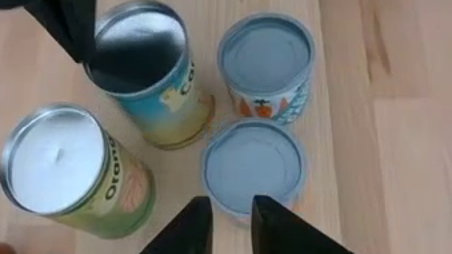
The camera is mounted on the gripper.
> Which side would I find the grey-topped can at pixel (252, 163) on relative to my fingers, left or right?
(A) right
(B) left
A
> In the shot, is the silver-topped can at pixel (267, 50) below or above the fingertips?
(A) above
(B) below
A
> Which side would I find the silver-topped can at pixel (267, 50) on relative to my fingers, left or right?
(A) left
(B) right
B
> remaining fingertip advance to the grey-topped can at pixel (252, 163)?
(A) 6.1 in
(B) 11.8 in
A
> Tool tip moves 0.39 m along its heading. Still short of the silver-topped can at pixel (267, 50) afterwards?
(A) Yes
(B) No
B
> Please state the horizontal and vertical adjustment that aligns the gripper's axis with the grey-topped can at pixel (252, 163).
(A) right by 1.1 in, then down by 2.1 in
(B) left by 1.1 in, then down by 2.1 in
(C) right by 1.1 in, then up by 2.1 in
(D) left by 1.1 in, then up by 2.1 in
A
